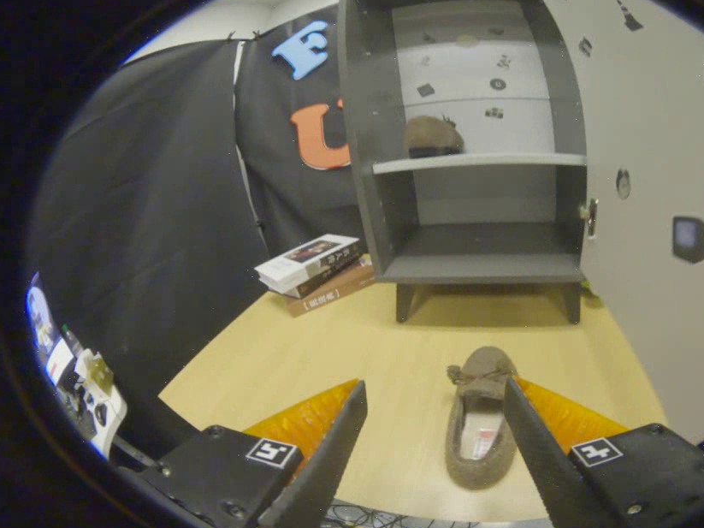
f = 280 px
### What distance separates the table @ column 285, row 358 from the camera? I need it in m.
Around 0.496 metres

### Roughly how far is the cabinet @ column 473, row 136 from the table @ column 285, row 358 in the actual scene? I need it in m.
Around 0.674 metres

### Tell me by how much the cabinet @ column 473, row 136 is farther from the camera than the surface at column 580, row 284. I need it in m.
Around 0.189 metres

